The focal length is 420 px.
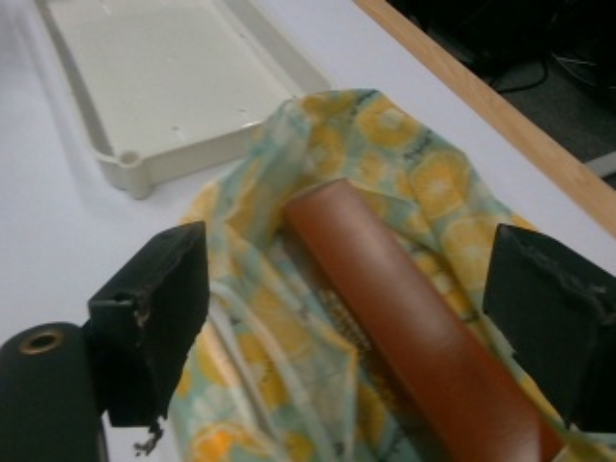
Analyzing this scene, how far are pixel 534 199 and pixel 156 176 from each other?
0.323 metres

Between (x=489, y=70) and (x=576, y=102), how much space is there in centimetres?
35.1

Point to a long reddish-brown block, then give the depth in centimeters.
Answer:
(399, 289), 23.3 centimeters

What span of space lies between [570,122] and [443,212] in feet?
5.119

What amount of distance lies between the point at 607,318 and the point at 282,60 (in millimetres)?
406

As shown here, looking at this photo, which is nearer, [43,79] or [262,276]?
[262,276]

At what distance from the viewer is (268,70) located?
0.428 m

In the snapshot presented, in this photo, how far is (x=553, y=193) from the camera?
38.3 cm

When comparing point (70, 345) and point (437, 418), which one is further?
point (437, 418)

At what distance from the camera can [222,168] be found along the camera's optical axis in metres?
0.344

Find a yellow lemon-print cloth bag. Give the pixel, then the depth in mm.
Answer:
(360, 145), 319 mm

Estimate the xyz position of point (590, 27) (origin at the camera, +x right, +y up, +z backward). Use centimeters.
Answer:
(119.4, 86.0, -176.4)

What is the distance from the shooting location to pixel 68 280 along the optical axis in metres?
0.274

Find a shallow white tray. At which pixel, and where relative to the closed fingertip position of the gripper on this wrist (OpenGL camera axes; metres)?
[189,145], offset (-0.095, 0.069, -0.192)

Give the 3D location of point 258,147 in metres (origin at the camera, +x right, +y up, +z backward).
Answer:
(-0.034, 0.059, -0.294)

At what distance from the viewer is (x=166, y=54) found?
42.5cm

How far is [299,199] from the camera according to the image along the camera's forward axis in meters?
0.264

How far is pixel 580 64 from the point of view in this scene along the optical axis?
1745mm

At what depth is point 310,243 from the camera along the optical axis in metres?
0.246

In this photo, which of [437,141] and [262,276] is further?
[437,141]
